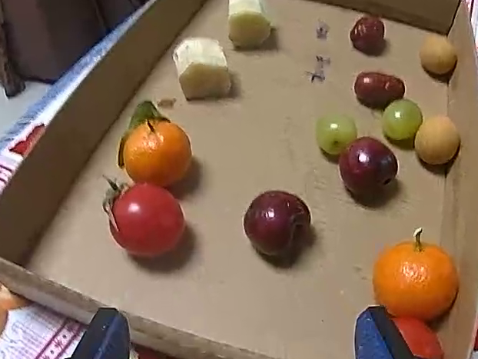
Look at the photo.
(1) If this picture were rotated 90 degrees counterclockwise, which of the red tomato seen at 147,218 or the orange seen at 416,280 would be further left?
Solution: the red tomato
(2) Discarding the one that sits lower in the picture, which of the red tomato seen at 147,218 or the orange seen at 416,280 is kept?
Solution: the red tomato
(3) If you rotated the image a half turn, which side of the red tomato seen at 147,218 would the orange seen at 416,280 be on, left or right?
Solution: left
(4) To make the red tomato seen at 147,218's bounding box enclose the orange seen at 416,280 as well, do you extend it on the left or right side?
Solution: right
